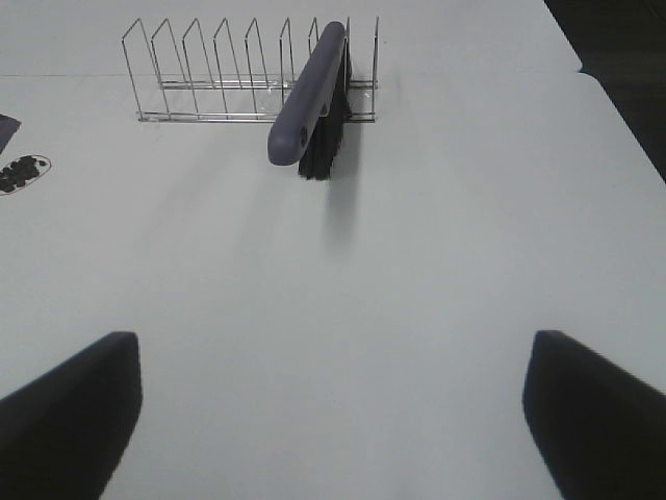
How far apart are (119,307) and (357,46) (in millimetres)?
539

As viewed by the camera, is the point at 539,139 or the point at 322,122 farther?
the point at 539,139

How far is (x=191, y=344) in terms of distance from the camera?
432 mm

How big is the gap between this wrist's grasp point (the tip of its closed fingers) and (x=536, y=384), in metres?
0.04

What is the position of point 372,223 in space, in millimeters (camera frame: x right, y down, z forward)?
(39, -10, 528)

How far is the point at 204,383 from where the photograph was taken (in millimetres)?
406

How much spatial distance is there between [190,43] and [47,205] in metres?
0.38

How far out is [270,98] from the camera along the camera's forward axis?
703mm

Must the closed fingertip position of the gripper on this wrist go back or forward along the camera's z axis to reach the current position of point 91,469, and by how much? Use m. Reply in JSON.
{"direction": "back", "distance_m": 0.024}

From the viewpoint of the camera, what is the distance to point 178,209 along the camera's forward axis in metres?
0.55

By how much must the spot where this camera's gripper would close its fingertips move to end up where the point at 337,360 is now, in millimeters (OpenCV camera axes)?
(3, 71, 297)

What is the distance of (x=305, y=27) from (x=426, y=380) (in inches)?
25.35

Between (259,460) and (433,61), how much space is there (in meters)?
0.60

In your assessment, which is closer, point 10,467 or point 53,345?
point 10,467

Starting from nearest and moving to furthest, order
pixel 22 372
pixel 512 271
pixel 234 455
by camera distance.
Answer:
pixel 234 455 < pixel 22 372 < pixel 512 271

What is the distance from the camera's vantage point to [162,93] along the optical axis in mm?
690

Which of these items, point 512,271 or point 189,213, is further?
point 189,213

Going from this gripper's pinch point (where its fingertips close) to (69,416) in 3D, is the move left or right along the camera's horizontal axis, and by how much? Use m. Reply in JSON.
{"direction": "left", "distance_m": 0.045}

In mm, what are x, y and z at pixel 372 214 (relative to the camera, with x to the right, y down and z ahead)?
(40, -20, 538)

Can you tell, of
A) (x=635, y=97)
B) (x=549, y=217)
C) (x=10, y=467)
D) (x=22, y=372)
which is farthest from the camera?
(x=635, y=97)

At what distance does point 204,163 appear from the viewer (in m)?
0.60

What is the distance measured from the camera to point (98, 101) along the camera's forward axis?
27.69 inches

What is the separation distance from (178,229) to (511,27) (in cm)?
62.4

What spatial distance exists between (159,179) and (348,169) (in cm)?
21.2

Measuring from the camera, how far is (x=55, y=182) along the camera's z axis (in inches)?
23.01

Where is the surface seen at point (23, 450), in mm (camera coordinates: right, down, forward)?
(-45, 31, 76)

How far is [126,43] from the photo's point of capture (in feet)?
2.69
